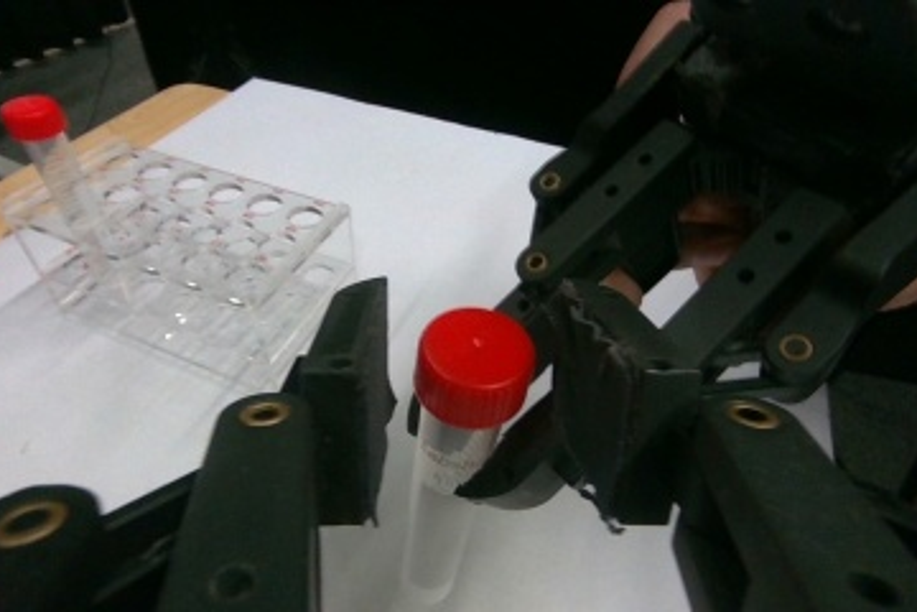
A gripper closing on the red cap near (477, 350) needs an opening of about 2.1 centimetres.
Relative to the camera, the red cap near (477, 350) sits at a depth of 9.9 centimetres.
